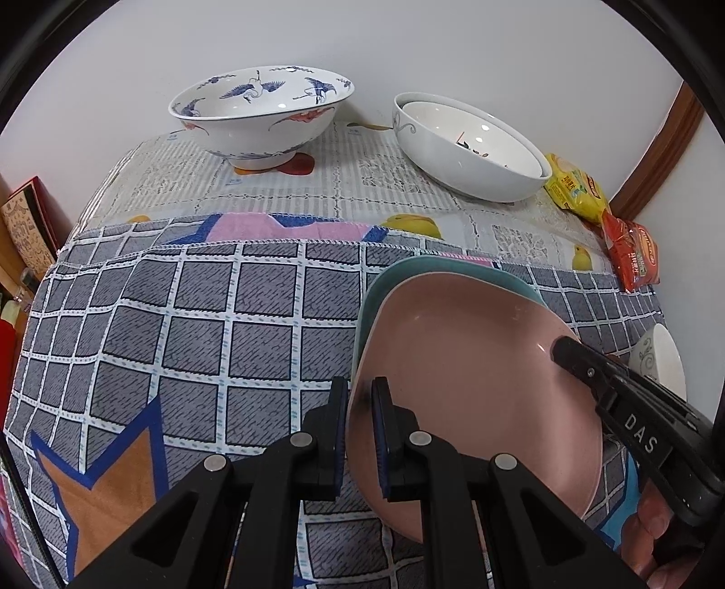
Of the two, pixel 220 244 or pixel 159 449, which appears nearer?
pixel 159 449

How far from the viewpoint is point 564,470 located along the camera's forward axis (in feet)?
0.340

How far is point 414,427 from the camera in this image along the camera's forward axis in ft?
0.278

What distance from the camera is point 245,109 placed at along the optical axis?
0.802 feet

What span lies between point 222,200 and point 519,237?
286 mm

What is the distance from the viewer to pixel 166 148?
243 millimetres

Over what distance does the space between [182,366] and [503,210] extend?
1.096 feet

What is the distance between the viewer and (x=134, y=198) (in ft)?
0.648

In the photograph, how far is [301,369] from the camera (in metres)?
0.156

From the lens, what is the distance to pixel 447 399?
14.0cm

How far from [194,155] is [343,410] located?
319 mm

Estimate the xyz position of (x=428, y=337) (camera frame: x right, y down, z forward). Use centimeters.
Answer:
(3.9, 1.2, 15.2)

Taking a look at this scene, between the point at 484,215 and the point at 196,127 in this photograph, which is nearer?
the point at 196,127

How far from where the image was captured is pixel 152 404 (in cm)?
11.9

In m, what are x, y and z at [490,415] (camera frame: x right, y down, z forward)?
(0.075, 0.057, 0.137)

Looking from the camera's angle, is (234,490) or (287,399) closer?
(234,490)

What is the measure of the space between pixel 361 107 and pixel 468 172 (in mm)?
198

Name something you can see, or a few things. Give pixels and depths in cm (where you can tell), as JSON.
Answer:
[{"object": "blue crane-pattern bowl", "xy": [258, 118], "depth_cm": 15.4}, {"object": "teal plate", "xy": [453, 265]}, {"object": "pink plate", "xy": [476, 376], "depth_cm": 14.7}]
